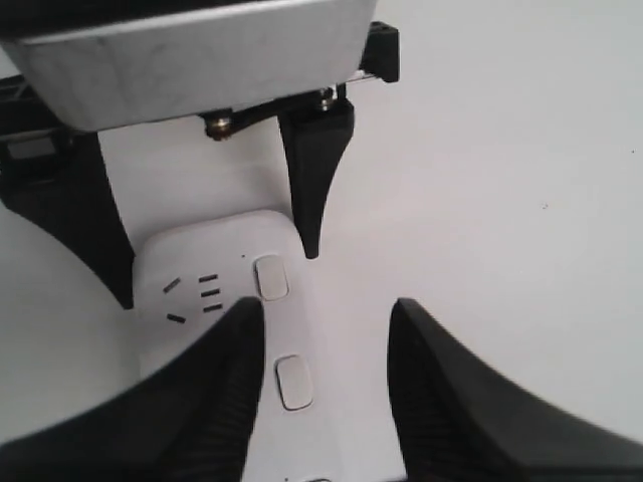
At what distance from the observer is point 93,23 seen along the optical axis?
8.6 centimetres

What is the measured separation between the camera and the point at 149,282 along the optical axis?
7.92 inches

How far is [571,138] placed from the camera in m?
0.269

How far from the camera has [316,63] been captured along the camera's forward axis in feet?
0.348

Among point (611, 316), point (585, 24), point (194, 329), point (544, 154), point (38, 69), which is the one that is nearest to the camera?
point (38, 69)

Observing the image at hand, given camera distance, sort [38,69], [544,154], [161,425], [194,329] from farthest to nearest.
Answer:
[544,154]
[194,329]
[38,69]
[161,425]

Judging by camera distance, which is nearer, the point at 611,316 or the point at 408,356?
the point at 408,356

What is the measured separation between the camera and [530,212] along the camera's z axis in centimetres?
25.1

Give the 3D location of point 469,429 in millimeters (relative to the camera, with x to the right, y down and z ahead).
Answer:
(20, 28, 67)

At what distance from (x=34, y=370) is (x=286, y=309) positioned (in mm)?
114

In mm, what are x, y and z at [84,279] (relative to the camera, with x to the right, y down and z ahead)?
(-109, 27, 231)

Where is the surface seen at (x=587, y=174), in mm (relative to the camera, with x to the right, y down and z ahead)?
(139, -24, 261)

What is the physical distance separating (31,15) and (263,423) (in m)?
0.148

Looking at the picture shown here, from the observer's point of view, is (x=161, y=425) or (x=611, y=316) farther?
(x=611, y=316)

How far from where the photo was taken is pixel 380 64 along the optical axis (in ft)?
0.621

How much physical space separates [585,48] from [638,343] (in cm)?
17.2

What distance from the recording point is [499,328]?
0.227 m

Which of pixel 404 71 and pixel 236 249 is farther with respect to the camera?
pixel 404 71

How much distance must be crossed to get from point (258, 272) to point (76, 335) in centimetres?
8.9

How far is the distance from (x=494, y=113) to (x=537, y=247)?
7.9cm

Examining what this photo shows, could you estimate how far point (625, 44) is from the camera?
29.7cm

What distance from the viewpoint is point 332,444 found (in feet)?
0.589

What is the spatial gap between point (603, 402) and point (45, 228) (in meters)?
0.233
